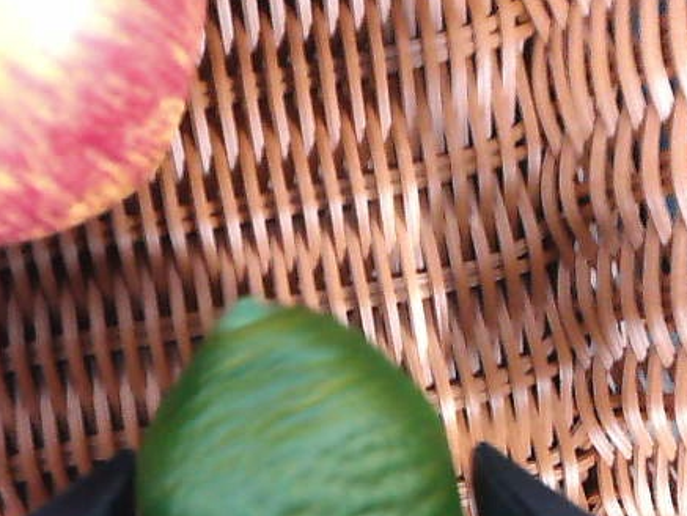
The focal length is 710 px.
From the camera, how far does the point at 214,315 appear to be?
0.15 meters

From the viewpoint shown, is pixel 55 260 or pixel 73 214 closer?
pixel 73 214

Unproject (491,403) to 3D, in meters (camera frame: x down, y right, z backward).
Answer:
(0.031, 0.032, -0.153)

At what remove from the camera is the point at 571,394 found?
15.4 centimetres

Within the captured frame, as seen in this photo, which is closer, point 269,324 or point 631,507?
point 269,324

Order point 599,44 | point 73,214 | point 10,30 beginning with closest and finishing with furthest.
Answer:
point 10,30 < point 73,214 < point 599,44

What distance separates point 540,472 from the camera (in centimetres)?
15.4

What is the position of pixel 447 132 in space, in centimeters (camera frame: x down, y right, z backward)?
(-2.6, 2.1, -15.1)

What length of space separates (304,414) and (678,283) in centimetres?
7.3

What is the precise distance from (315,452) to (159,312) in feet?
0.21

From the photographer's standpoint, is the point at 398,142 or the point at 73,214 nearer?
the point at 73,214

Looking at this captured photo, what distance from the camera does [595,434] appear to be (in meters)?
0.15

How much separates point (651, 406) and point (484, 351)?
3.3cm

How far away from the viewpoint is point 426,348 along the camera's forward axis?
0.15 metres

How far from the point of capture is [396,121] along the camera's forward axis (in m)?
0.15

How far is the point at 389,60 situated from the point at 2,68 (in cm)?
8.7

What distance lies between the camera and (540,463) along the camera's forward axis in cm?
15.4

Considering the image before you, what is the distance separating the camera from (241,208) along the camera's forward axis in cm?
14.8

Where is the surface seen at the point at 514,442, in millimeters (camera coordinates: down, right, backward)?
(40, 37, -154)

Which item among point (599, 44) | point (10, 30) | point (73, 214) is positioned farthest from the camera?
point (599, 44)

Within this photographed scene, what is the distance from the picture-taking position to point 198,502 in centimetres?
9.3

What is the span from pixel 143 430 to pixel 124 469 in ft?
0.12
